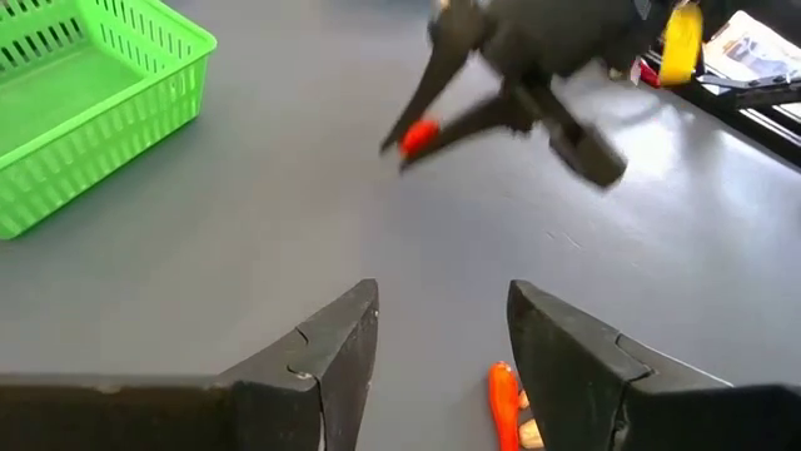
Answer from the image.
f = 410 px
If the green basket seen at (104, 58) were pushed sideways toward the image's middle, would it go right or left? Answer in JSON.
Answer: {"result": "right"}
If the camera were rotated 180 degrees about its viewing axis, would the red chili pepper seen at (502, 375) appear to the right of the gripper? Answer in JSON.
Answer: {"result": "no"}
